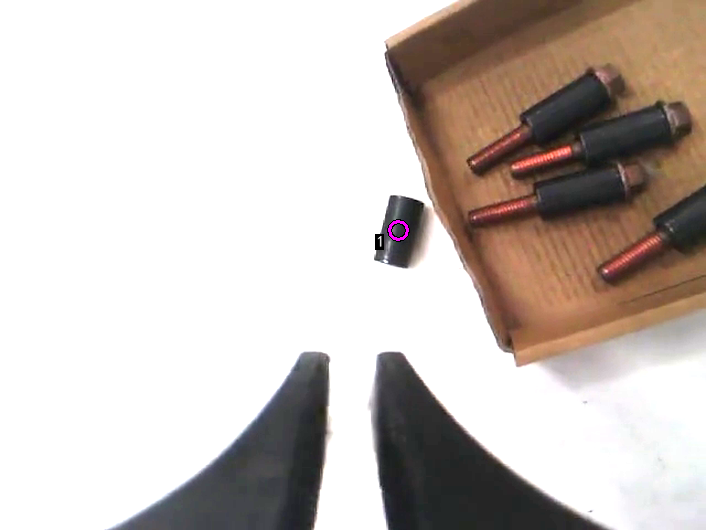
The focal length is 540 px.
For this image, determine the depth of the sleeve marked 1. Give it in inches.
Close to 10 in.
